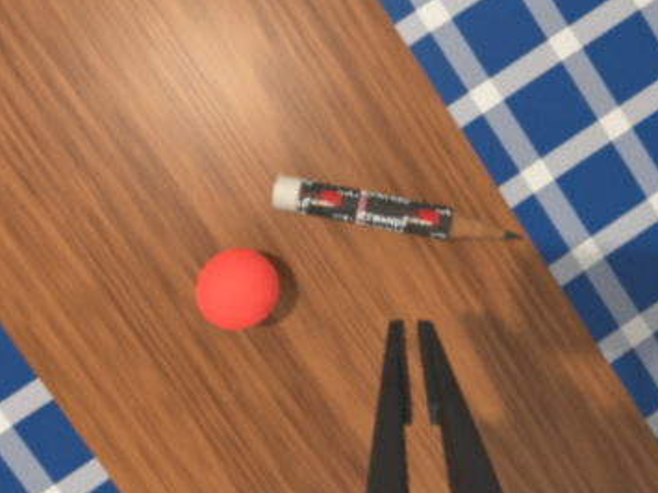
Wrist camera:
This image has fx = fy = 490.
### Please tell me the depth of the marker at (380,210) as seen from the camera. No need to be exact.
Depth: 253 millimetres.

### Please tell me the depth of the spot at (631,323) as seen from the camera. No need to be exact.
Depth: 275 millimetres.

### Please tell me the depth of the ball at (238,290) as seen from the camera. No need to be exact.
Depth: 243 millimetres.

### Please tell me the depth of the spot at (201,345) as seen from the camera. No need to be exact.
Depth: 291 millimetres.

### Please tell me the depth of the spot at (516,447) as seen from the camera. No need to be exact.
Depth: 292 millimetres.

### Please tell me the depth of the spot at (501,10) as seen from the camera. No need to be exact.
Depth: 247 millimetres.

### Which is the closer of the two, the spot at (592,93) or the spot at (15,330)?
The spot at (592,93) is in front.

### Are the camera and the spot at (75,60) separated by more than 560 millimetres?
Nope

